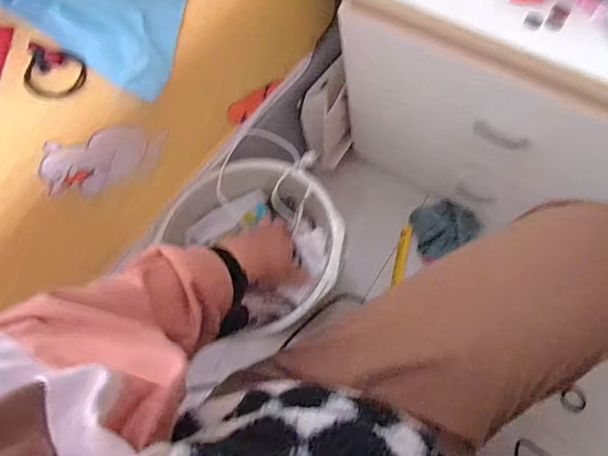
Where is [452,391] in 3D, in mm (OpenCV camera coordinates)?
(129, 138, 369)

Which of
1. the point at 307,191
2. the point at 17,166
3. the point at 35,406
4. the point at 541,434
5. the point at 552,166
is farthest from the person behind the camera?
the point at 541,434

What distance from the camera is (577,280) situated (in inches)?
13.48

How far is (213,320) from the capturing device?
459 mm

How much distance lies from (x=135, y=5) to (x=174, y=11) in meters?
0.039

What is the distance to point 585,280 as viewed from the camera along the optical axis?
34.1 cm

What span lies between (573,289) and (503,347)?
7.7 centimetres

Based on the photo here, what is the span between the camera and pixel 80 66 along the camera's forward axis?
1.589 ft

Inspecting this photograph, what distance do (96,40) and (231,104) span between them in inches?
7.49

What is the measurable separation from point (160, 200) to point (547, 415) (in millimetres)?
723

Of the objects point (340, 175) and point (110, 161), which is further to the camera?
point (340, 175)

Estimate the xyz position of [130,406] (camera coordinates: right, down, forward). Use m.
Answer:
(-0.069, 0.073, 0.207)

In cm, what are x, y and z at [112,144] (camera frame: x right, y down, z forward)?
(-20.2, -9.5, 51.2)

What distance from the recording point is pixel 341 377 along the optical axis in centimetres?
41.8

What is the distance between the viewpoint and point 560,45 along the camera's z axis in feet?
1.509

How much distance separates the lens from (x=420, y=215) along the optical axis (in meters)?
0.836

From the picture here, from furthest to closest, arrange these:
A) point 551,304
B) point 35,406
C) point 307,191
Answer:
point 307,191
point 551,304
point 35,406

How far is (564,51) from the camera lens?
46.0cm

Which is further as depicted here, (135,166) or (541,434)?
(541,434)

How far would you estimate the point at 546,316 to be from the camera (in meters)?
0.344

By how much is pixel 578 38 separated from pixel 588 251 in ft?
0.879

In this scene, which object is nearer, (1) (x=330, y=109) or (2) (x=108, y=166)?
(2) (x=108, y=166)
